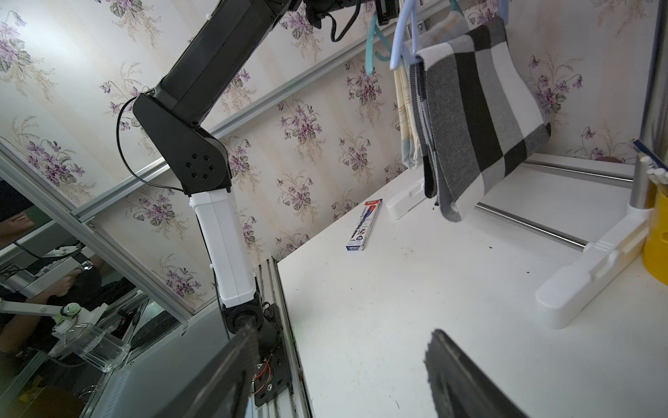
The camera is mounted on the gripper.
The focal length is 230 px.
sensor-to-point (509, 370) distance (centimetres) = 29.0
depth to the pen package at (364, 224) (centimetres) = 64.8
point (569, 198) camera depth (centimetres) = 43.8
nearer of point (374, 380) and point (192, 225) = point (374, 380)
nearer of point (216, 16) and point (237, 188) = point (216, 16)
